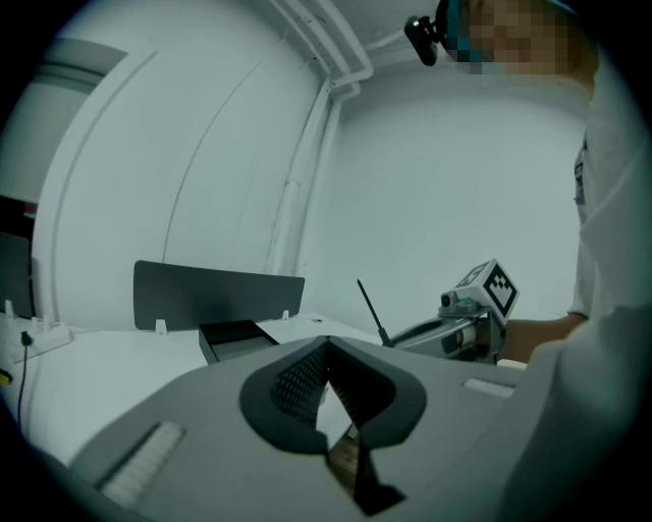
Input: What's the distance from my viewpoint to the spot at (x=207, y=320) (m)?
Output: 0.498
Input: Compute the depth of the spot at (x=377, y=219) in camera coordinates. I need it in m.
Output: 0.956
Input: Distance, the spot at (x=433, y=137) to the spot at (x=375, y=221) (m)?
Output: 0.819
Input: The spot at (x=215, y=350) and the spot at (x=433, y=137): which one is nearer to the camera?
Output: spot at (x=215, y=350)
Input: From this vantage point, how far off is the spot at (x=210, y=326) (m)?
Output: 0.414
Input: Does the gap between the lens and the spot at (x=307, y=292) exceed 2 m? Write 1 for yes and 0 for no.
Output: 0
